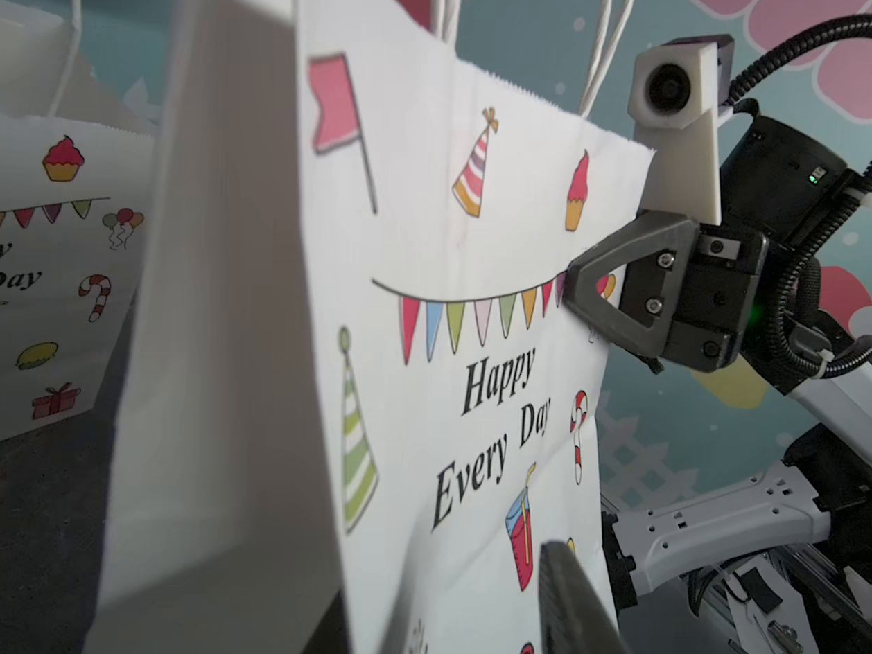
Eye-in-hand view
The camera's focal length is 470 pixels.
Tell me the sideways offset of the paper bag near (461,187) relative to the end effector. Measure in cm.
Right by 0.1 centimetres.
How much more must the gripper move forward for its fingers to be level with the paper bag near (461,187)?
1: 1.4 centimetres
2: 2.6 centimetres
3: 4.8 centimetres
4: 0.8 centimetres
3
